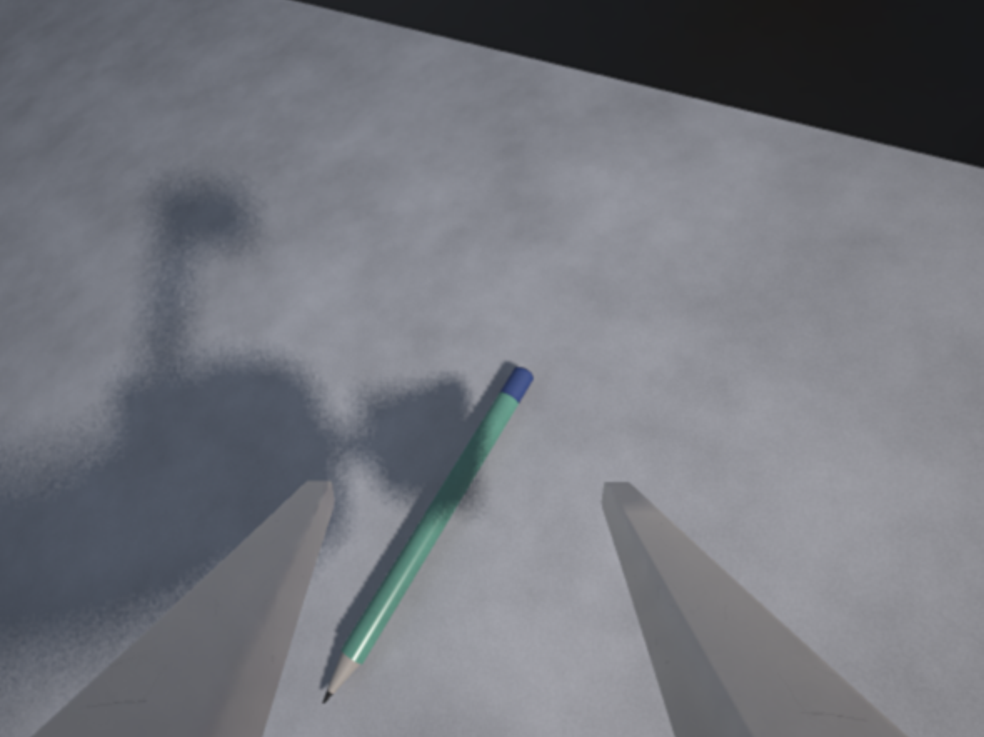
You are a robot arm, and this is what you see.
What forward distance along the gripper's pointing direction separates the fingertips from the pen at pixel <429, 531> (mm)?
50
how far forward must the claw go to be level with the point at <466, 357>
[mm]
119
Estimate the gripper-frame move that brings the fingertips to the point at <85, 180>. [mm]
left: 281 / up: 49 / forward: 304
